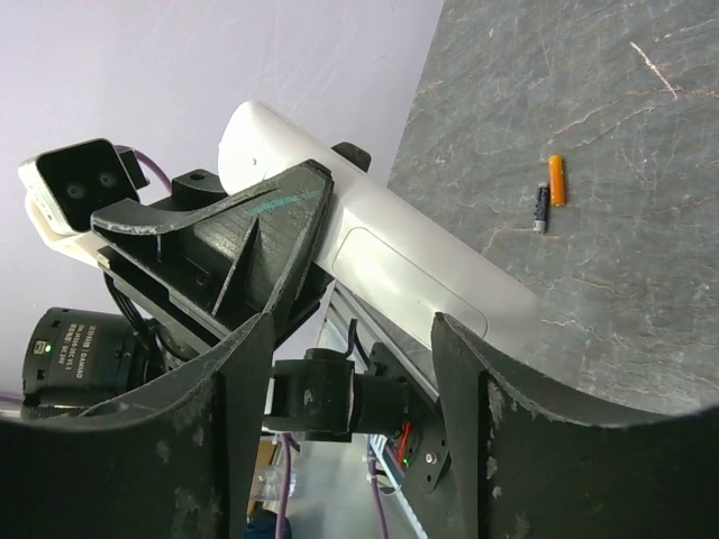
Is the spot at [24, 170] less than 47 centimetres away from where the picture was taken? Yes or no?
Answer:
Yes
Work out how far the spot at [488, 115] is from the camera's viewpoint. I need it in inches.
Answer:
It's roughly 18 inches from the lens.
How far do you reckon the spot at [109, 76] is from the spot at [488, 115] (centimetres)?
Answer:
The distance is about 48 centimetres.
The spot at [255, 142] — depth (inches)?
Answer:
Its depth is about 6 inches.
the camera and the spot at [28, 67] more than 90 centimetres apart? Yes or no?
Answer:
No
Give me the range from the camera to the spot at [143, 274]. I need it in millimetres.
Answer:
Around 212 millimetres.
